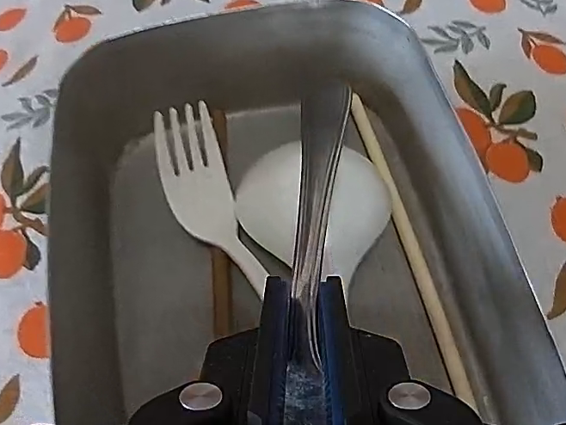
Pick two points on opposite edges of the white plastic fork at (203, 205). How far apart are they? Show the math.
True size ≈ 2.2 cm
Edges: (174, 216), (233, 194)
Apparent size = √((233 − 174)² + (216 − 194)²) = 63 px
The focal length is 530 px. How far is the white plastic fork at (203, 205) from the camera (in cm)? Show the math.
Depth = focal length × true size / apparent size = 530 × 2.2 / 63 = 18.5 cm
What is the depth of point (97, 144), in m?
0.187
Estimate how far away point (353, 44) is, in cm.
19.5
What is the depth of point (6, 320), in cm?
16.9
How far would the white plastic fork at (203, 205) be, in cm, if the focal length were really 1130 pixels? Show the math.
Depth = focal length × true size / apparent size = 1130 × 2.2 / 63 = 39.5 cm
